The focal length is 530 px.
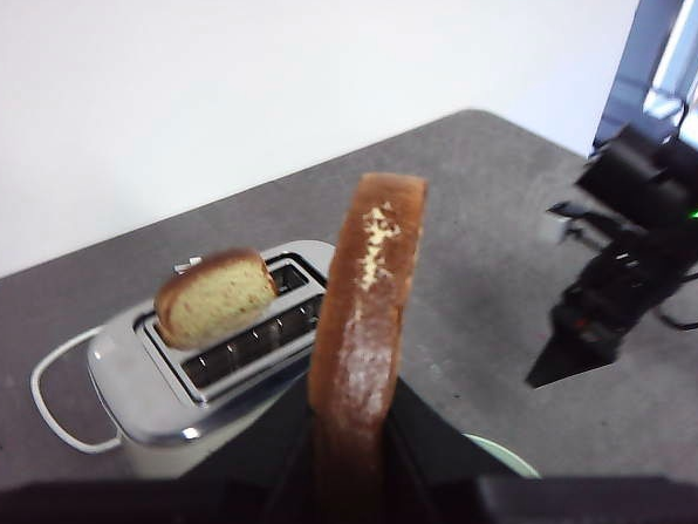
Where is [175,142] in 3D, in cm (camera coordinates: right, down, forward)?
(-26.1, -17.9, 80.3)

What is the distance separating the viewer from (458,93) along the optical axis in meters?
1.14

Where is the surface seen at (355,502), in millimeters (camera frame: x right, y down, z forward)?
(1, 45, 98)

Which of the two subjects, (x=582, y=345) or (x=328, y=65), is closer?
(x=582, y=345)

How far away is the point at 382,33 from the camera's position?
36.77 inches

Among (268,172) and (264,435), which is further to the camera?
(268,172)

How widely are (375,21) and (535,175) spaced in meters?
0.40

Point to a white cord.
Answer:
(35, 389)

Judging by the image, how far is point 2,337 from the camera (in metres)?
0.68

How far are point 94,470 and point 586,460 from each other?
1.692 feet

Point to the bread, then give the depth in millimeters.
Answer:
(369, 317), 98 millimeters

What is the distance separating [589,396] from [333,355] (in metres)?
0.62

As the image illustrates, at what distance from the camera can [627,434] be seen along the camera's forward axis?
59.2 cm

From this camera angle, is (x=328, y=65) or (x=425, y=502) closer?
(x=425, y=502)

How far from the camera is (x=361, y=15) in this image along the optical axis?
89.0cm

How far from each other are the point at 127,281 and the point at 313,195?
0.35 metres

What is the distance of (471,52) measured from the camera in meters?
1.09

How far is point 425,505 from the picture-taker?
0.07 meters

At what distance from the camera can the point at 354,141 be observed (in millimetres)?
1035
